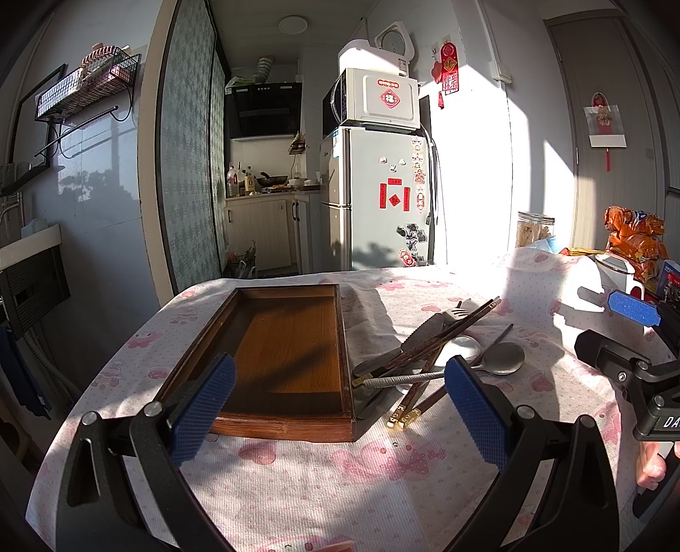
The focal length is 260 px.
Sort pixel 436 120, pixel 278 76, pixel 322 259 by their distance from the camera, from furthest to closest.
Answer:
1. pixel 278 76
2. pixel 322 259
3. pixel 436 120

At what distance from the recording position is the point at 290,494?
134 millimetres

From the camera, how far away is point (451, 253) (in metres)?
1.085

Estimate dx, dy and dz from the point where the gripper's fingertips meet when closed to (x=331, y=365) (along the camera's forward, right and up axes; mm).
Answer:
(132, -6, -53)

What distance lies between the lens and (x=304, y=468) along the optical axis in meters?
0.156

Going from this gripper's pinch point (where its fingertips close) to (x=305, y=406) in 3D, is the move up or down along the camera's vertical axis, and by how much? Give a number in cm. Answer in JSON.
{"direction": "down", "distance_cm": 7.5}

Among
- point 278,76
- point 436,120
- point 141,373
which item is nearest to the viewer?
point 141,373

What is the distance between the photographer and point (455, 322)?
0.995 ft

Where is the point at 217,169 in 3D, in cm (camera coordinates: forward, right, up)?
(191.1, -102.5, 95.5)

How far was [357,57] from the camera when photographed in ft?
2.650

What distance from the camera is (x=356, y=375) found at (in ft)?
0.846

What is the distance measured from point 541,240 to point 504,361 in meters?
0.366

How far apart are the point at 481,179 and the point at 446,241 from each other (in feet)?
1.073

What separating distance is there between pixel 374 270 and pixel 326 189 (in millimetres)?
670

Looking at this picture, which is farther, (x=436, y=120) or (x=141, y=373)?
(x=436, y=120)

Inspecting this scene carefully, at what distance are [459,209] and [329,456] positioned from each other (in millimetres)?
1076

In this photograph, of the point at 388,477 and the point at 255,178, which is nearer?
the point at 388,477

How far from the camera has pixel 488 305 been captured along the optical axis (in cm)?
33.2

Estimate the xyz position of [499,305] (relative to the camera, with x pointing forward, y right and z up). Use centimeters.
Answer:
(38.7, 27.8, -4.2)

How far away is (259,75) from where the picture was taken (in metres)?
1.881

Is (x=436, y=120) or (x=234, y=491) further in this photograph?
(x=436, y=120)

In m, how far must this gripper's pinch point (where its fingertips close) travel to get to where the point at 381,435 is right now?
0.111

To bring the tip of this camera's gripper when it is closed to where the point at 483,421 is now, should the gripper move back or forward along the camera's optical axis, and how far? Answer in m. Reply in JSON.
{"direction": "back", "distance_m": 0.062}

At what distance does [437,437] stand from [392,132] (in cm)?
105.2

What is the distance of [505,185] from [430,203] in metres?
0.346

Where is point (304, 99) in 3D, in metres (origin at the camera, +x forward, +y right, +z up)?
(1.986, -0.313, 1.688)

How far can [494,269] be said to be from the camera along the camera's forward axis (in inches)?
17.10
